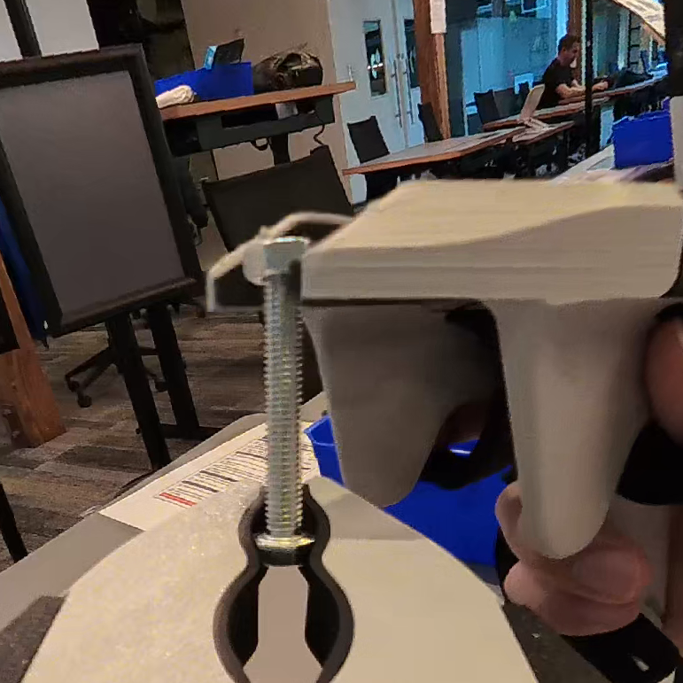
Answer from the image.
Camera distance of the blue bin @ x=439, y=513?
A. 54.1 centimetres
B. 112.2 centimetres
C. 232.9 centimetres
A
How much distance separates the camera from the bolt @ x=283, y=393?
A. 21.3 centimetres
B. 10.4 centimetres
B
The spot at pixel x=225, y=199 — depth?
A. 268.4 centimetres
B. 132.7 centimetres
B
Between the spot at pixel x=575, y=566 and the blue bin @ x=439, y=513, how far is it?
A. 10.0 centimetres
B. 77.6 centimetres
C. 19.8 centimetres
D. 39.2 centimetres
D
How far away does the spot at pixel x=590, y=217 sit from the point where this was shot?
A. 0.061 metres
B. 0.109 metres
B
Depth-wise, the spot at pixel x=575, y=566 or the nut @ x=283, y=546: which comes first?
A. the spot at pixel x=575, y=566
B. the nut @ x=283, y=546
B
